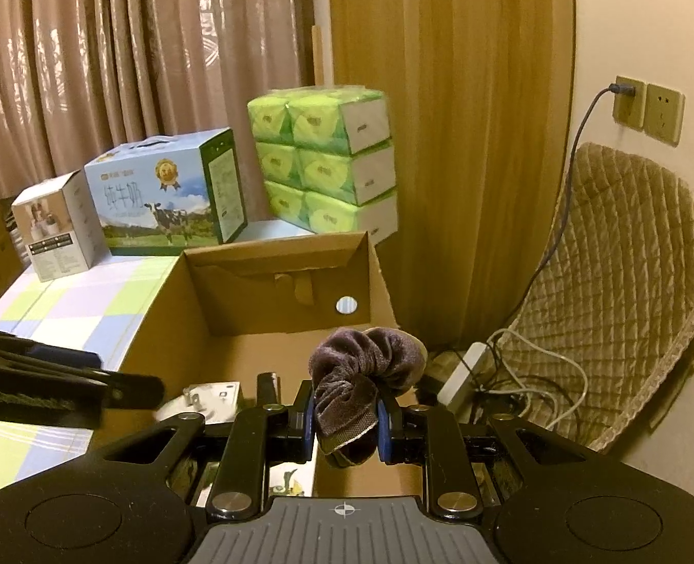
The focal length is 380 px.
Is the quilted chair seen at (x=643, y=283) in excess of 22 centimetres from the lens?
Yes
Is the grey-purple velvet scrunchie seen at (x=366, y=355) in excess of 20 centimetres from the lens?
No
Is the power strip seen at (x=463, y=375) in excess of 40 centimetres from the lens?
Yes
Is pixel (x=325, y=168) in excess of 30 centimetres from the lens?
Yes
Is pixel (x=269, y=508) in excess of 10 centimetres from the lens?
No
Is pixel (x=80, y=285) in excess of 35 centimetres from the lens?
Yes
